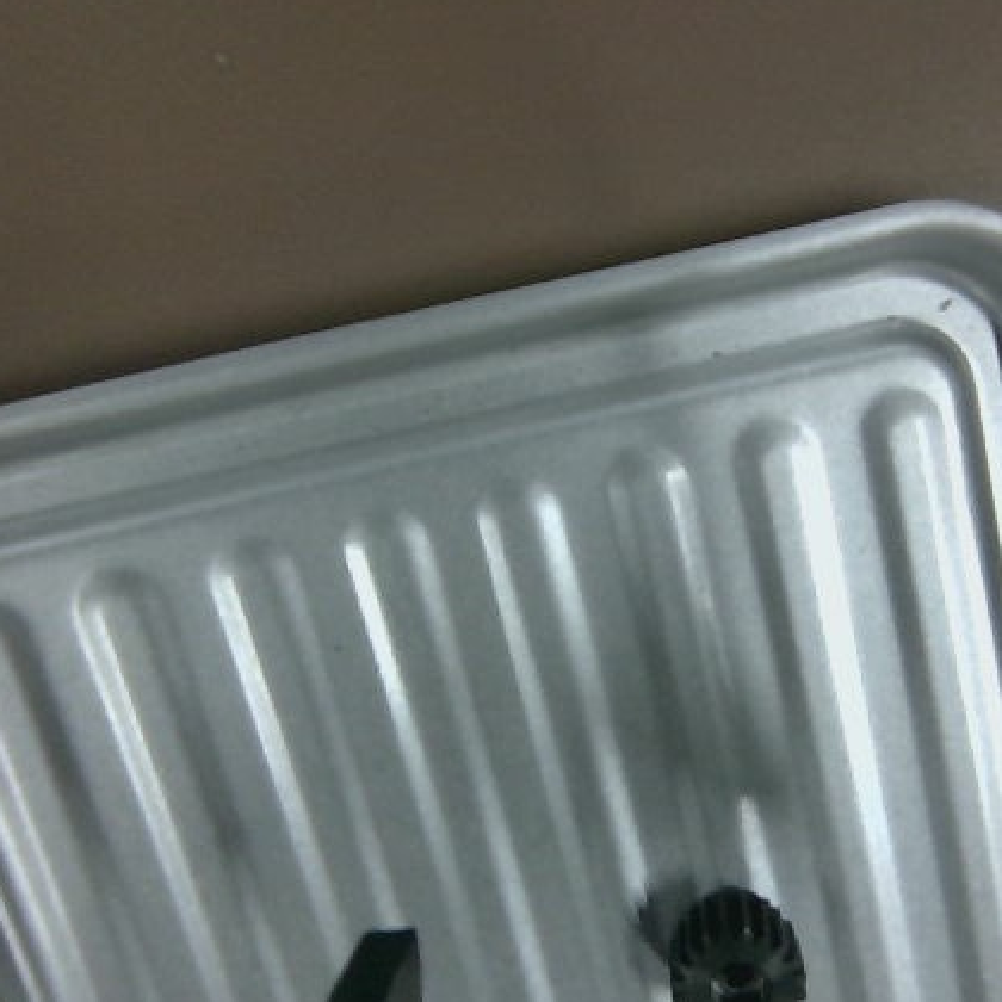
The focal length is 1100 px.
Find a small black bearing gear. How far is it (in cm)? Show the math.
Pixel: (738, 962)
Edge pixels: (671, 967), (802, 967)
Size in pixels = 802 - 671 = 131 px
True size ≈ 2.1 cm
Distance from the camera = focal length × true size / size in pixels = 1100 × 2.1 / 131 = 17.6 cm
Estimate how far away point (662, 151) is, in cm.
16.2
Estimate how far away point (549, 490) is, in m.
0.17
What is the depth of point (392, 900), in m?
0.18
